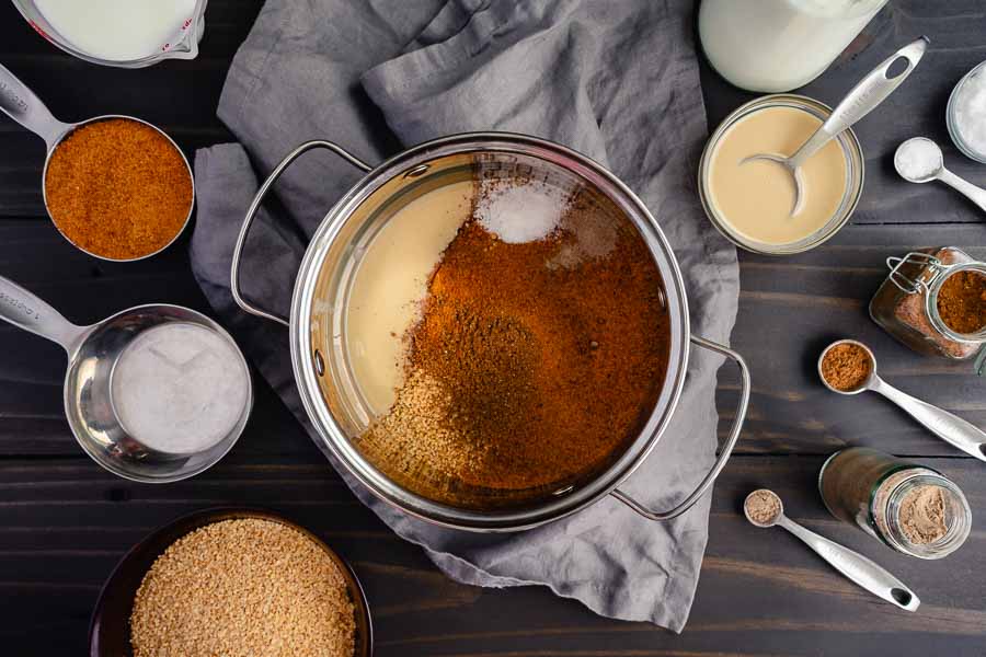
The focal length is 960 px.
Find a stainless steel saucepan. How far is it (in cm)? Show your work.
Position in the image: (341, 268)
Endpoints: (253, 207), (726, 452)
Span in pixels = sqrt((726 - 253)^2 + (452 - 207)^2) = 533 px
Actual span ≈ 25.8 cm
Distance from the camera = focal length * actual span / span in pixels = 960 * 25.8 / 533 = 46.5 cm
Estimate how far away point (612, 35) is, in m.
0.52
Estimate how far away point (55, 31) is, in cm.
51.1
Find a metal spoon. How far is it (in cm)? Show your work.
Position in the image: (847, 115)
Endpoints: (790, 170), (926, 38)
Span in pixels = sqrt((926 - 790)^2 + (170 - 38)^2) = 190 px
Actual span ≈ 8.9 cm
Distance from the camera = focal length * actual span / span in pixels = 960 * 8.9 / 190 = 45.0 cm
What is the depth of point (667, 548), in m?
0.53
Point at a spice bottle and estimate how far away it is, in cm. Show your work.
Position in the image: (896, 502)
Endpoints: (822, 468), (967, 534)
Span in pixels = sqrt((967 - 822)^2 + (534 - 468)^2) = 159 px
Actual span ≈ 8.5 cm
Distance from the camera = focal length * actual span / span in pixels = 960 * 8.5 / 159 = 51.3 cm
